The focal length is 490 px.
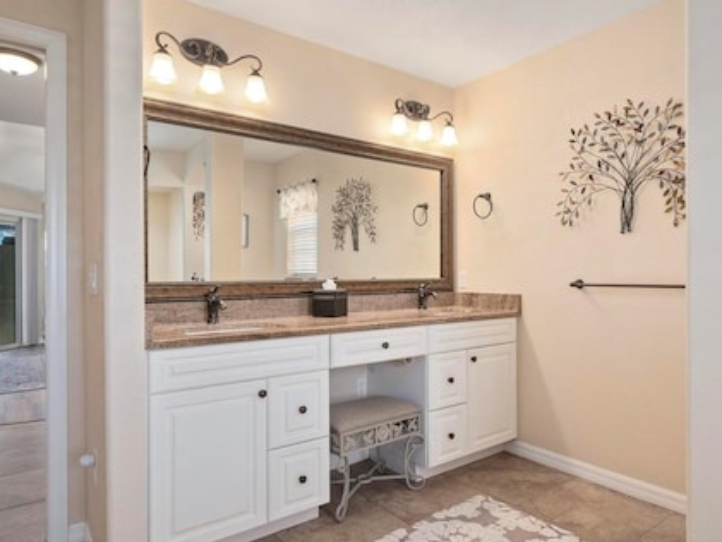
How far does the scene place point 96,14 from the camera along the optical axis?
188cm

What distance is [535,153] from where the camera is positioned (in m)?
2.95

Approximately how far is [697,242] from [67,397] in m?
2.43

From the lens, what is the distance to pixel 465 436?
2792 millimetres

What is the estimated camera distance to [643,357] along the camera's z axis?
2.46m

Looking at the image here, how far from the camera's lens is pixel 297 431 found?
2186mm

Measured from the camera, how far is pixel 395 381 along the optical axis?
9.33ft

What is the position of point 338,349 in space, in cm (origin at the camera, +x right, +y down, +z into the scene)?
(-10, 37, 233)

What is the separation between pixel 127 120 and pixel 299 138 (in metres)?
1.23

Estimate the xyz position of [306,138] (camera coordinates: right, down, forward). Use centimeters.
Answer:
(-31, -78, 288)

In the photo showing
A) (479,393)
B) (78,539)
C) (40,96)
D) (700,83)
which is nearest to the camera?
(700,83)

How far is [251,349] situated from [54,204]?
1.06 m

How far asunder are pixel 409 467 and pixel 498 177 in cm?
191

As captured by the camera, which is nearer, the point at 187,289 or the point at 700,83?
the point at 700,83

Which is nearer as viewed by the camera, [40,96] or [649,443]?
[649,443]

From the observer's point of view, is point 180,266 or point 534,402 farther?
point 534,402

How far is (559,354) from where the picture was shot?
9.36 ft

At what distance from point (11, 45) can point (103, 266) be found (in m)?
1.18

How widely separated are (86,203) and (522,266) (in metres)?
2.39

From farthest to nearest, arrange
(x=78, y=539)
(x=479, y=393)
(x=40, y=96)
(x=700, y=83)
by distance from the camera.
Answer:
(x=40, y=96)
(x=479, y=393)
(x=78, y=539)
(x=700, y=83)

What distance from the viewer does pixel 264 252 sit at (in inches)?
109

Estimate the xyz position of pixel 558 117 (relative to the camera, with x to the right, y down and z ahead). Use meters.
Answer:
(1.19, -0.92, 2.84)

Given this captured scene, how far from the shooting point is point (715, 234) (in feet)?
3.61
